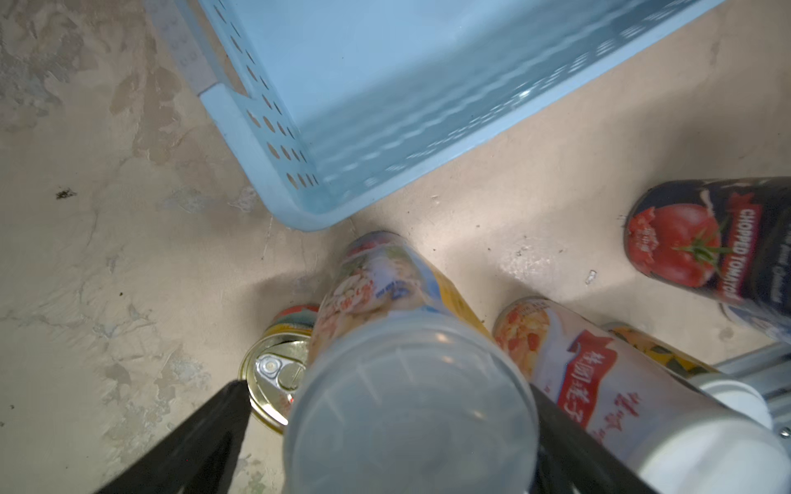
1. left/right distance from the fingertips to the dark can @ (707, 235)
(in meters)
Close to 0.197 meters to the right.
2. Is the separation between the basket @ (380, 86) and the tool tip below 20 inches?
Yes
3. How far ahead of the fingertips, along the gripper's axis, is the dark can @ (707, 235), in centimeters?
8.9 centimeters.
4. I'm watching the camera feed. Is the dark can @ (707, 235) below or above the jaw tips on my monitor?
The dark can @ (707, 235) appears above the jaw tips in the 2D image.
